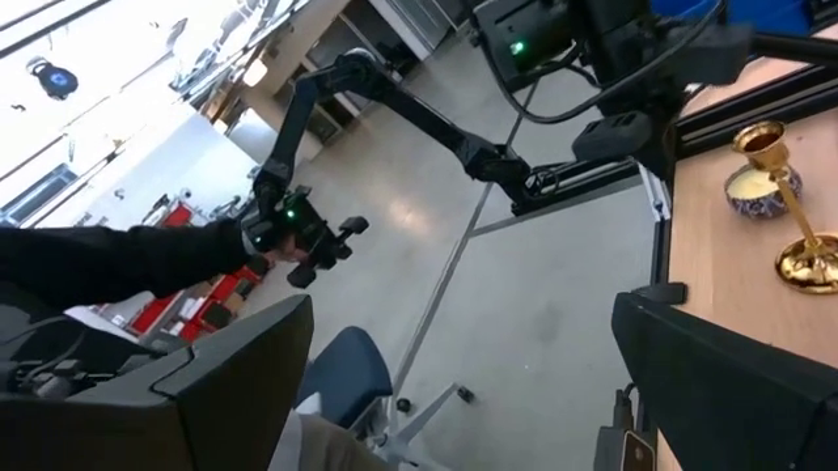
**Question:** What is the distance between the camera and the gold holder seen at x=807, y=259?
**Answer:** about 37.7 centimeters

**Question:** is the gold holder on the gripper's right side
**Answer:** yes

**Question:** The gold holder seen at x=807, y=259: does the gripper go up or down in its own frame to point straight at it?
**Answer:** down

